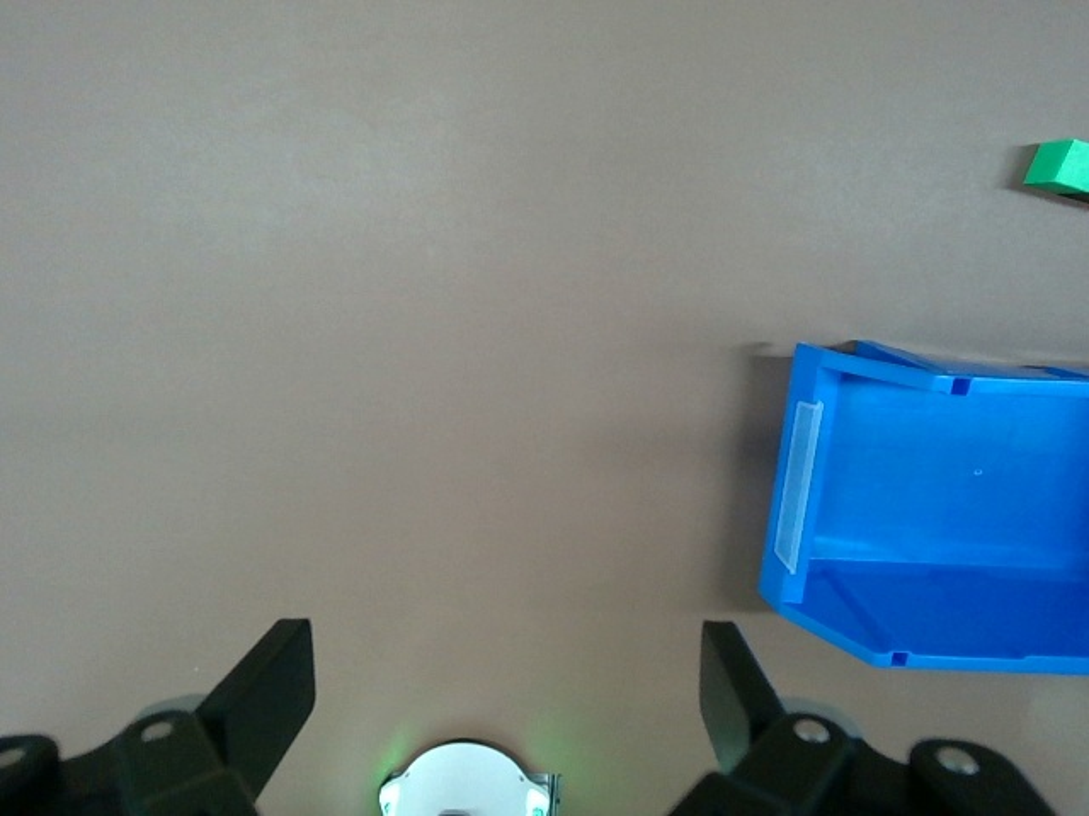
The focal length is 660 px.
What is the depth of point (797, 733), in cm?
10.4
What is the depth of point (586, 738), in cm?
71.3
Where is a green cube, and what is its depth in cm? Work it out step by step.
Pixel: (1059, 167)
Opposite edges: (1053, 195), (1064, 140)
Span in pixels = sqrt((1064 - 1053)^2 + (195 - 140)^2) = 56 px
Real span: about 4.4 cm
Depth = focal length * real span / span in pixels = 660 * 4.4 / 56 = 51.9 cm
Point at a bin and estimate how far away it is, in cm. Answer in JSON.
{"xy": [926, 510], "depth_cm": 63.8}
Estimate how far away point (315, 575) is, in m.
0.67
